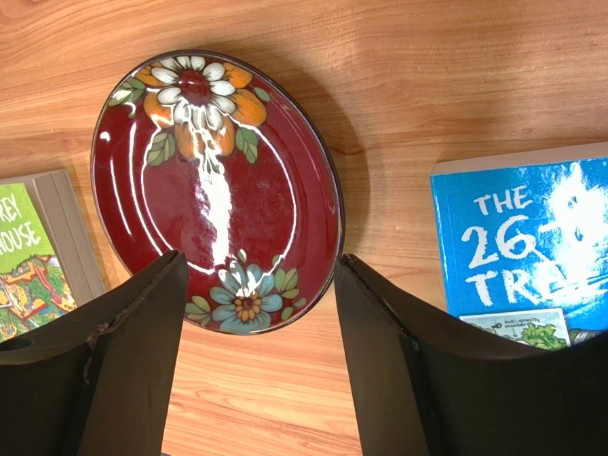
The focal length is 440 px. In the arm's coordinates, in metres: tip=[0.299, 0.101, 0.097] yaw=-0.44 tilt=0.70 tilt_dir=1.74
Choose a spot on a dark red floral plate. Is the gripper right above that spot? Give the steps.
Dark red floral plate: at (218, 186)
Going straight down, the gripper lands at: (321, 205)
Offset right in the image ≈ -0.062 m
Offset up in the image ≈ 0.000 m
Image right, in the arm's axes = (cos(yaw), sin(yaw)) = (cos(-0.44), sin(-0.44)) = (0.905, -0.426)
Image up, in the arm's axes = (-sin(yaw), cos(yaw)) = (0.426, 0.905)
Move = offset right × image right + offset up × image up = -0.062 × (0.905, -0.426) + 0.000 × (0.426, 0.905) = (-0.056, 0.026) m
Target = tip + move = (0.299, 0.101) + (-0.056, 0.026) = (0.243, 0.127) m
Distance to move = √((-0.056)² + 0.026²) = 0.062 m
Lined up (within 0.02 m)? 0.062 ≥ 0.02, so no
